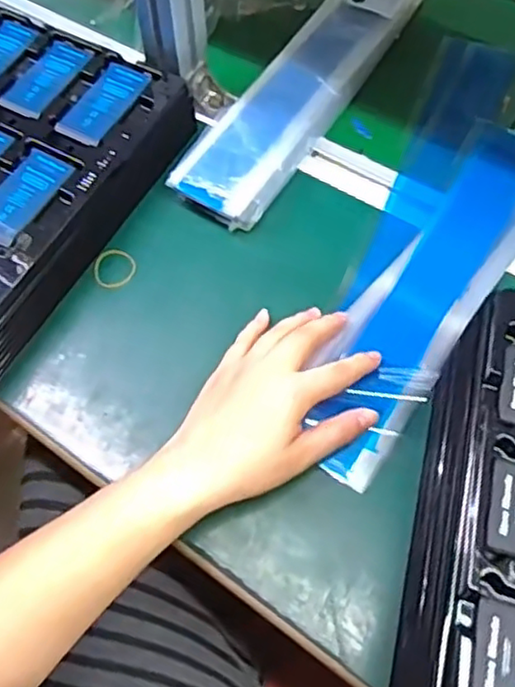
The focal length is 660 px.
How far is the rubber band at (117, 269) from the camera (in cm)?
53.0
